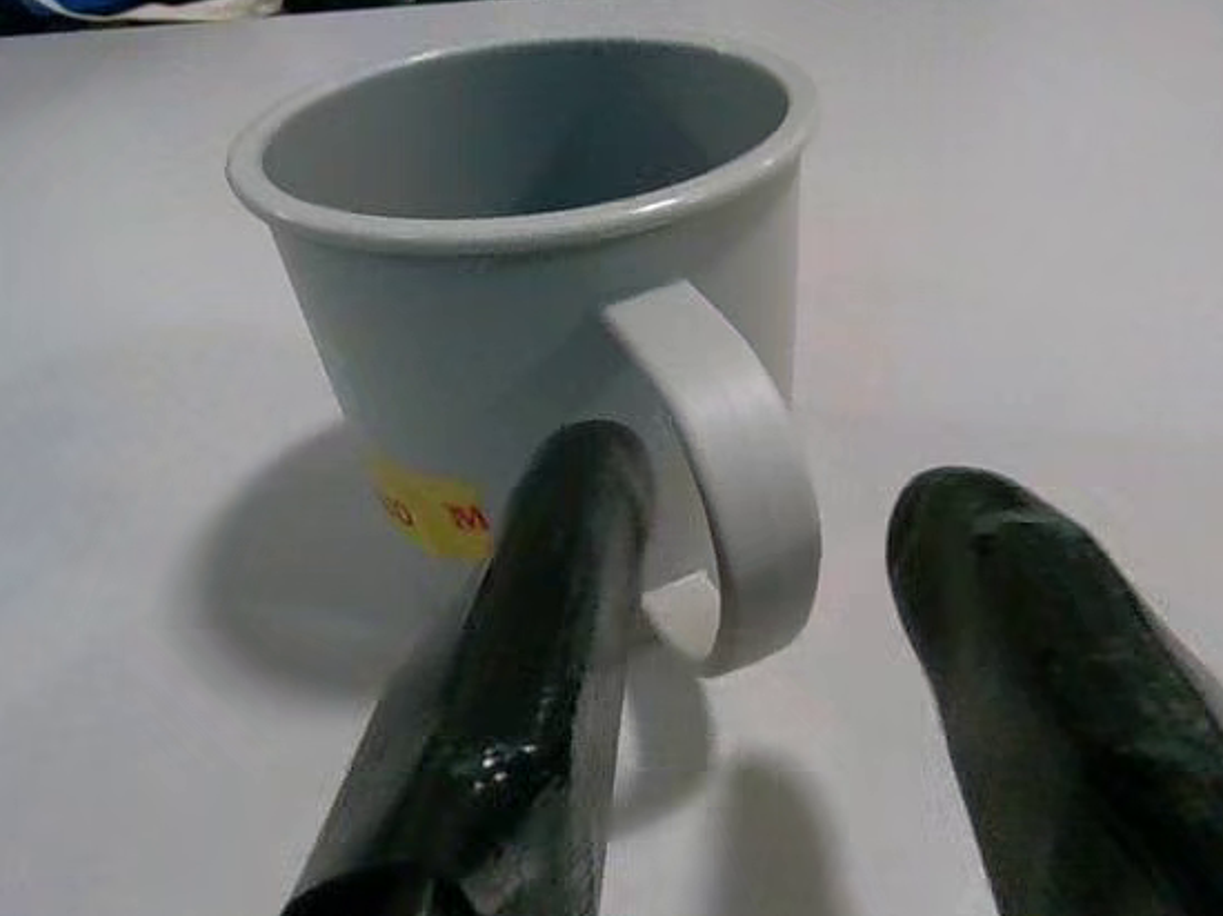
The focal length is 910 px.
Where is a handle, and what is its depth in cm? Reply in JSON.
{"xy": [719, 394], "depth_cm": 10.3}
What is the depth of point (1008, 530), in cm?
7.9
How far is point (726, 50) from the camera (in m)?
0.154
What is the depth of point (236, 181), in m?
0.122
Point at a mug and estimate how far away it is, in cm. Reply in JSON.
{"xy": [537, 239], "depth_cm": 10.6}
